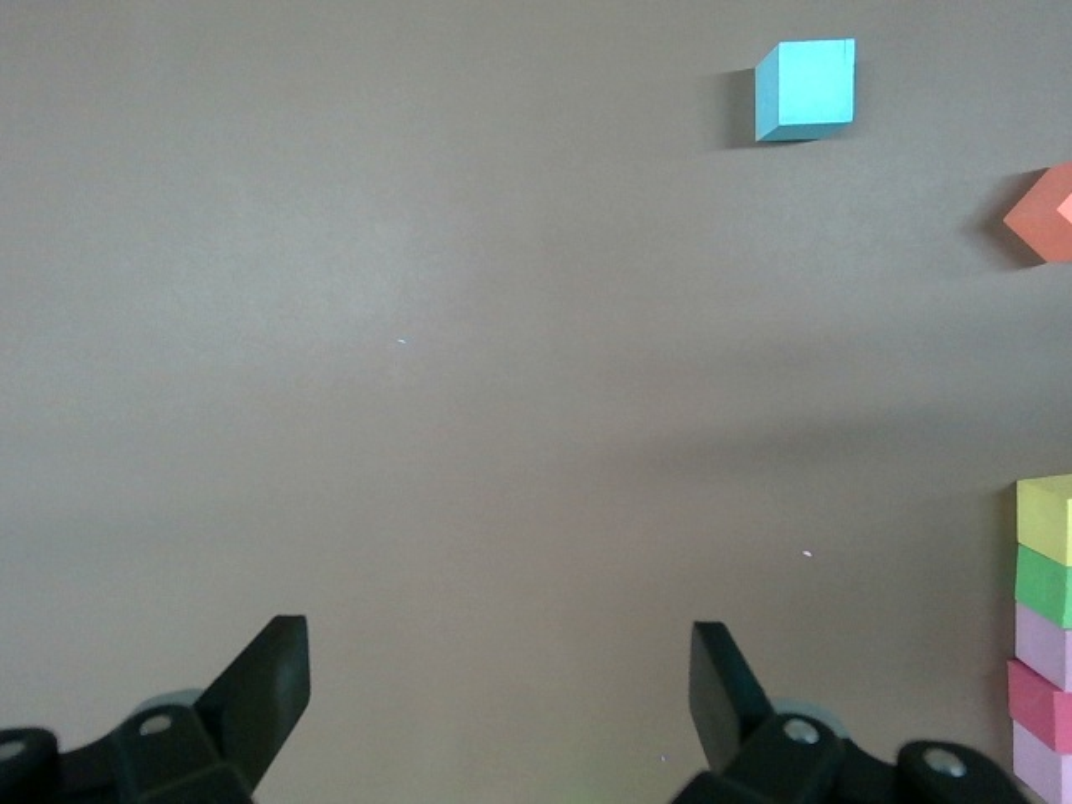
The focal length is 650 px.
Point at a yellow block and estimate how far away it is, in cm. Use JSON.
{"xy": [1044, 498], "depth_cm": 59.0}
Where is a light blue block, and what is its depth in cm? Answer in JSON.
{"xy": [806, 79], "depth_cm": 50.3}
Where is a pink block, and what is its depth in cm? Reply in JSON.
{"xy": [1044, 644], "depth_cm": 60.8}
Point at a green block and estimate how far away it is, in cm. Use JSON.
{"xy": [1044, 582], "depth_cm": 60.1}
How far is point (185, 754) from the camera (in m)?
0.098
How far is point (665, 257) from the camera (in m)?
0.584
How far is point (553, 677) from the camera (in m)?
0.650
